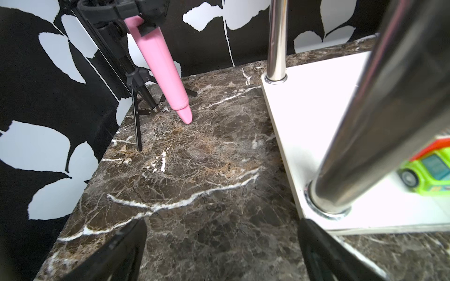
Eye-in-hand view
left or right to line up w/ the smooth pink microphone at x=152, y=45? Left, as far as I can tell.
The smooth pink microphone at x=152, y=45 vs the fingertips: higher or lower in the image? The smooth pink microphone at x=152, y=45 is higher in the image.
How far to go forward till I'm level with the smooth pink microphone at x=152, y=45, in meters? Roughly 0.152 m ahead of the tips.
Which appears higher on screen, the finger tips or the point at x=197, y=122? The point at x=197, y=122 is higher in the frame.
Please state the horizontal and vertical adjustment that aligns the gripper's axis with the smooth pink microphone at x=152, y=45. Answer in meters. Shift 0.082 m left and 0.094 m up.
